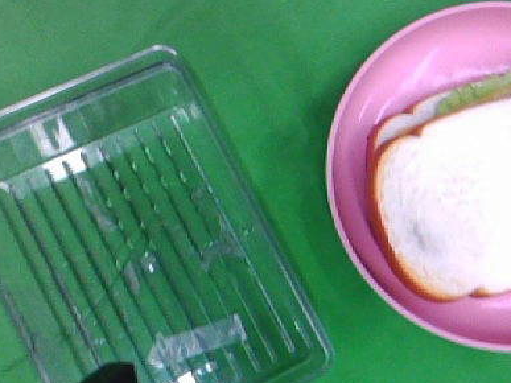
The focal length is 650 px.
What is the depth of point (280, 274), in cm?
38.4
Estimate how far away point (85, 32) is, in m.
0.39
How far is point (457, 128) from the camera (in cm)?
35.9
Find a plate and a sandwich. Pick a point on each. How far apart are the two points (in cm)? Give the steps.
Plate: pixel (342, 198), depth ≈ 37.4 cm
Sandwich: pixel (503, 190), depth ≈ 35.6 cm
Offset in the image plane ≈ 8.7 cm
Depth offset = 37.4 - 35.6 = 1.8 cm
Distance = sqrt(offset in the image plane^2 + depth offset^2) = sqrt(8.7^2 + 1.8^2) = 8.9 cm
